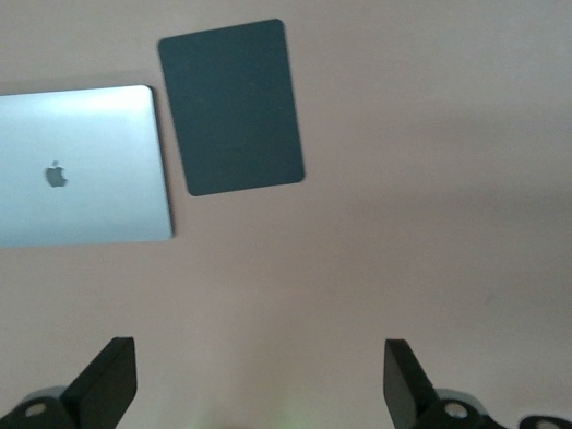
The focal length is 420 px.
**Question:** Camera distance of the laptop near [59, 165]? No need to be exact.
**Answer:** About 574 mm.

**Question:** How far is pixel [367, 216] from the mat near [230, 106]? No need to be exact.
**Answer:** About 236 mm.

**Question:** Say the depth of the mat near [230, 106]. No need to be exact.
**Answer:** About 545 mm.

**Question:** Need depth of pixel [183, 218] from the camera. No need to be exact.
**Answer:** About 597 mm.

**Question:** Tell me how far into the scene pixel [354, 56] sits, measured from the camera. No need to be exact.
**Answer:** About 521 mm.

